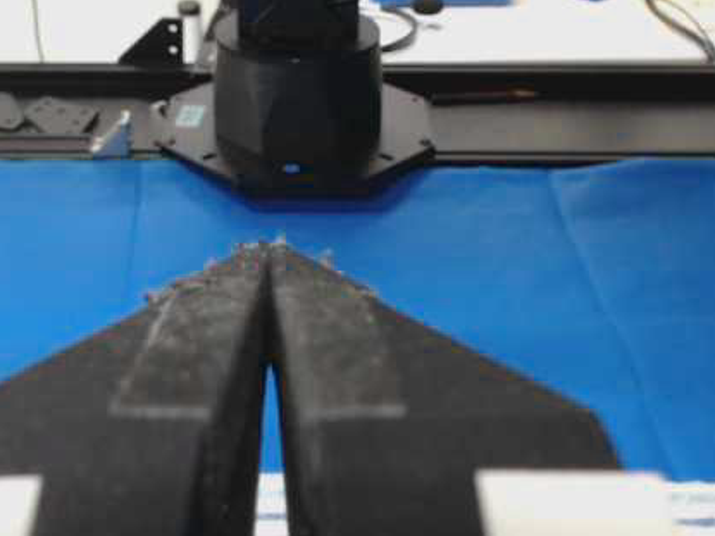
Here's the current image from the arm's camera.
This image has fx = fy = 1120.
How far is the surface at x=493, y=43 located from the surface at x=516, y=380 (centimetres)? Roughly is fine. 123 centimeters
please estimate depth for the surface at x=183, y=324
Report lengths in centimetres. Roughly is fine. 12 centimeters
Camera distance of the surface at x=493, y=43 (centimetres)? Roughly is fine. 129 centimeters
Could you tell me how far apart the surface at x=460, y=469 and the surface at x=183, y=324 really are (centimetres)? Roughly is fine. 4 centimeters
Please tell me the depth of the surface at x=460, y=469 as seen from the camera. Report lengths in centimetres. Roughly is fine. 8 centimeters
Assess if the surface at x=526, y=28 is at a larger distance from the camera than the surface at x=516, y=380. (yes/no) yes
